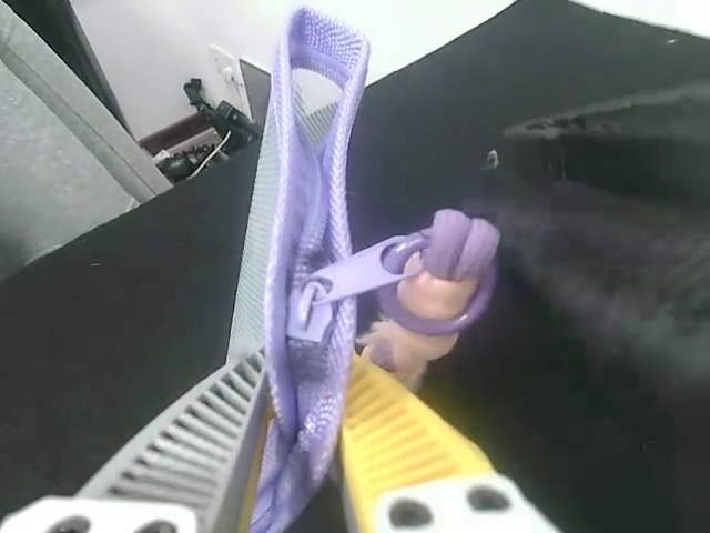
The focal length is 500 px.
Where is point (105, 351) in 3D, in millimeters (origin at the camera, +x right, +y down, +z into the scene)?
(-143, 55, 305)

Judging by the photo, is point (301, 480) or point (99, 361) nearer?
point (301, 480)

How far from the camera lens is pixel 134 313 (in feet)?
1.052

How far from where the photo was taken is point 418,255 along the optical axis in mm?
111

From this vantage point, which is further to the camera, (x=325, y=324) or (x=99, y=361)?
(x=99, y=361)

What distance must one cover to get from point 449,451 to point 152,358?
9.76 inches

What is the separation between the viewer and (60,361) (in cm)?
30.4

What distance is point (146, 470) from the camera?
84 mm

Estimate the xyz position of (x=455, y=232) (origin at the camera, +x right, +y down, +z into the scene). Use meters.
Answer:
(0.024, -0.006, 0.106)

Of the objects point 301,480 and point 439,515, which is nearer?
point 439,515

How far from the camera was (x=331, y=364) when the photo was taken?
0.348ft

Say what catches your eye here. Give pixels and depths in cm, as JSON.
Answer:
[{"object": "purple-and-peach charm", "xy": [456, 255], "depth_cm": 10.7}]

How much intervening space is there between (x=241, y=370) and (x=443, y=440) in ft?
0.157

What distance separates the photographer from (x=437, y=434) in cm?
9.4

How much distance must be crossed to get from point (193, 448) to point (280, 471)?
2.7 centimetres

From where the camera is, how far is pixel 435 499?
75 millimetres

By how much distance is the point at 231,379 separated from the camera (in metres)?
0.111

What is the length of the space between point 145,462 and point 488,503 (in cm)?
5.6
